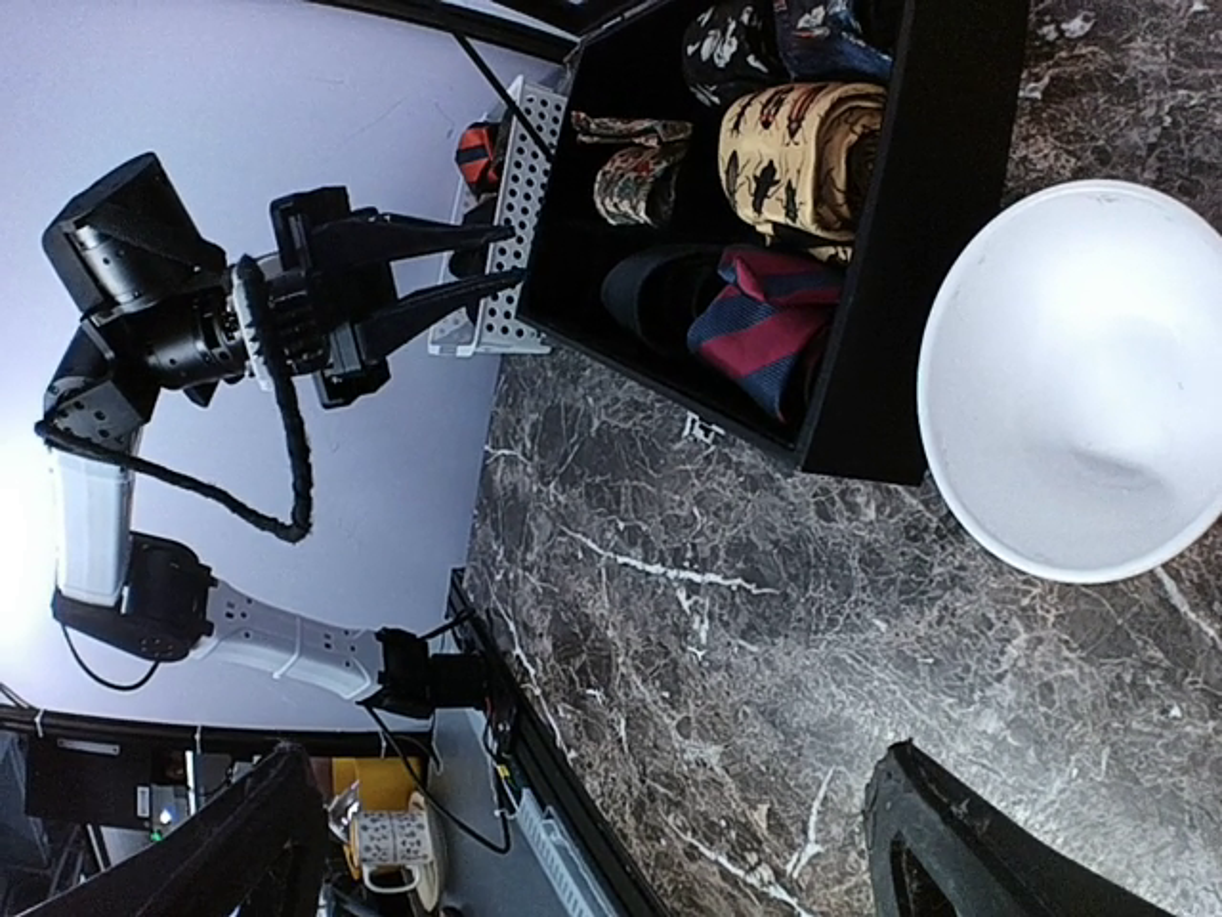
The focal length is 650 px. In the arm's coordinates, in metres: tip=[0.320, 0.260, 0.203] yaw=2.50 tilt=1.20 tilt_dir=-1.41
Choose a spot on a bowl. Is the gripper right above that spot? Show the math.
Bowl: pixel (1072, 367)
Where the gripper would land: (1074, 669)
Offset right in the picture ≈ 0.021 m
Offset up in the picture ≈ 0.102 m
Picture right, in the arm's axes = (cos(yaw), sin(yaw)) = (cos(2.50), sin(2.50)) = (-0.801, 0.598)
Picture up, in the arm's axes = (-sin(yaw), cos(yaw)) = (-0.598, -0.801)
Move = offset right × picture right + offset up × picture up = 0.021 × (-0.801, 0.598) + 0.102 × (-0.598, -0.801) = (-0.078, -0.069) m
New position = tip + move = (0.320, 0.260) + (-0.078, -0.069) = (0.242, 0.191) m
Distance to move = √((-0.078)² + (-0.069)²) = 0.104 m
Lined up (within 0.02 m)? 0.104 ≥ 0.02, so no
